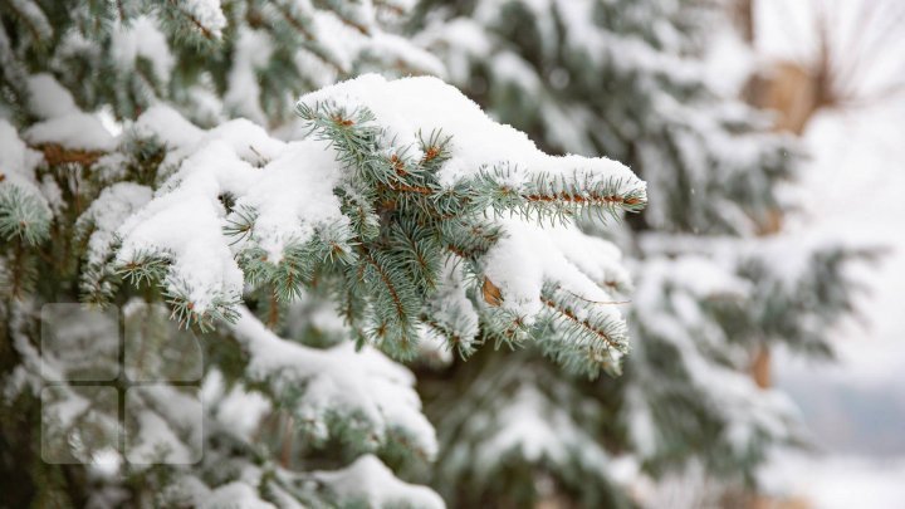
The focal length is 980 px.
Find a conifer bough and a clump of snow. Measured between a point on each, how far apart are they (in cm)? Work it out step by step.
Conifer bough: at (389, 223), depth ≈ 74.2 cm
Clump of snow: at (463, 127), depth ≈ 70.8 cm
Difference across the image ≈ 8.8 cm
Depth difference = 74.2 - 70.8 = 3.4 cm
Total distance = √(difference across the image² + depth difference²) = √(8.8² + 3.4²) = 9.4 cm
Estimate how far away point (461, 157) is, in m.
0.686
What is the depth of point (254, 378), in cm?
104.6
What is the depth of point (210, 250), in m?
0.671
